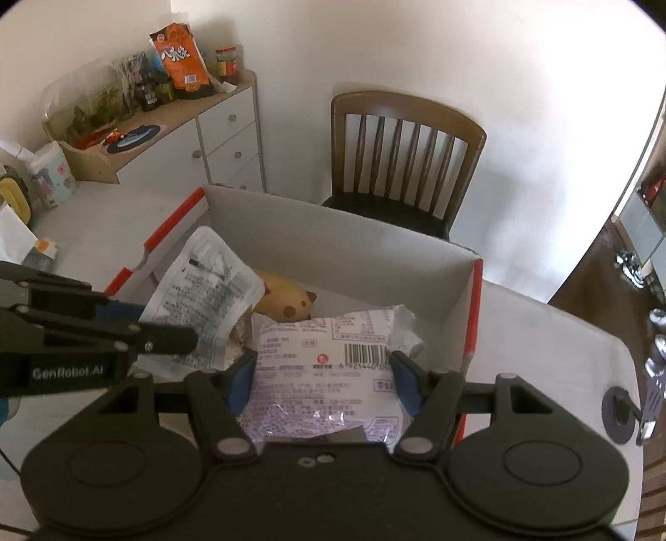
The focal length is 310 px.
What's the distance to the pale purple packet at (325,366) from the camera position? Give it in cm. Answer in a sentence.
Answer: The pale purple packet at (325,366) sits 12.1 cm from the camera.
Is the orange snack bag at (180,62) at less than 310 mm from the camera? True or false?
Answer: False
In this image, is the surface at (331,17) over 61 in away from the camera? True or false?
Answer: False
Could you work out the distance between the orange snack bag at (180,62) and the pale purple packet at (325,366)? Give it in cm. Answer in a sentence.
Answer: The 3D distance between the orange snack bag at (180,62) and the pale purple packet at (325,366) comes to 95.4 cm.
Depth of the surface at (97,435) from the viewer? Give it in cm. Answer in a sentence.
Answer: From the lens, the surface at (97,435) is about 4.9 cm away.
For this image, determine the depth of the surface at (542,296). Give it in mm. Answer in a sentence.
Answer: From where the picture was taken, the surface at (542,296) is about 1110 mm away.
